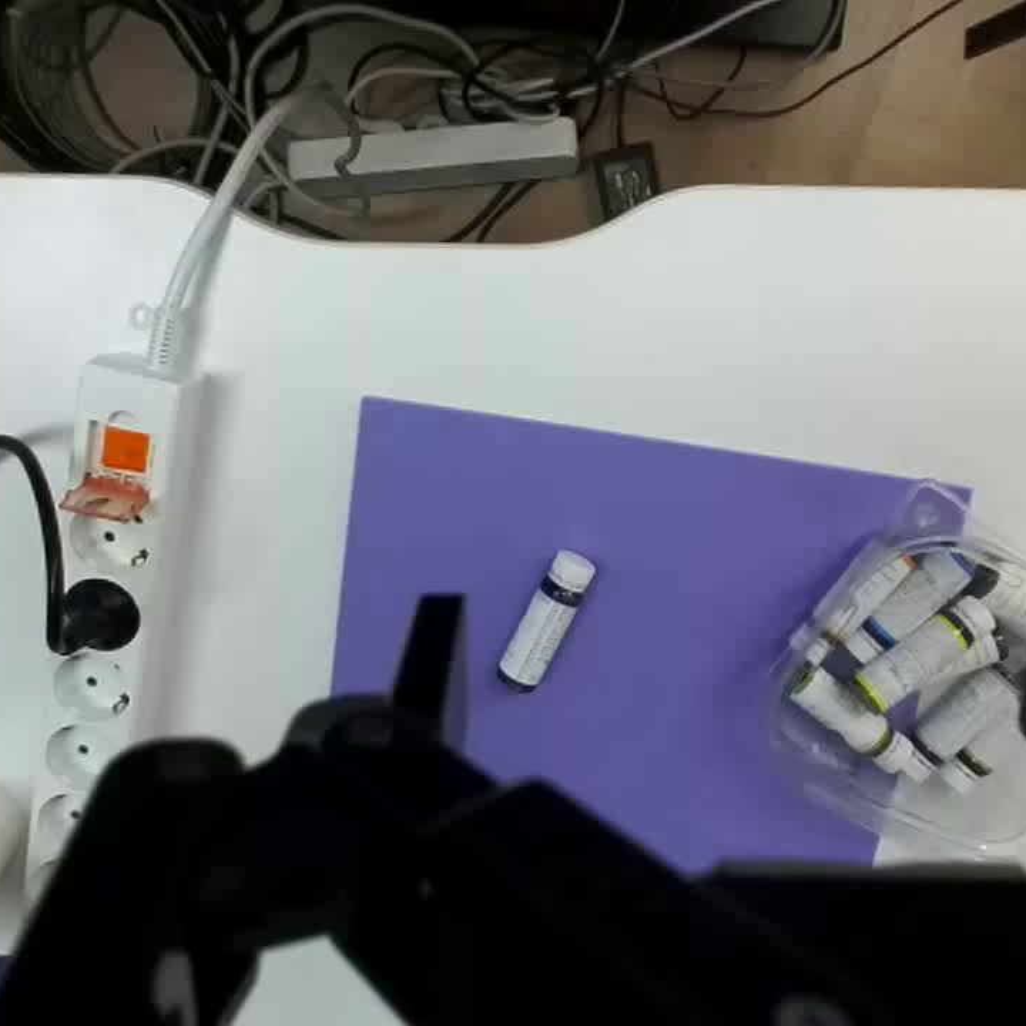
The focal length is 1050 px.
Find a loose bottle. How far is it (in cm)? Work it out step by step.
Pixel: (546, 629)
Edges: (513, 687), (579, 554)
Size in the image = √((579 - 513)² + (687 - 554)²) = 148 px
True size ≈ 8.1 cm
Distance = focal length · true size / size in the image = 1050 · 8.1 / 148 = 57.5 cm
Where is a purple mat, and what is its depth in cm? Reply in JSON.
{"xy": [697, 700], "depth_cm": 59.2}
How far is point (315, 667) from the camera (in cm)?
58.3
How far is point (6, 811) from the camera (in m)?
0.59
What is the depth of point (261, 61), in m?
1.16
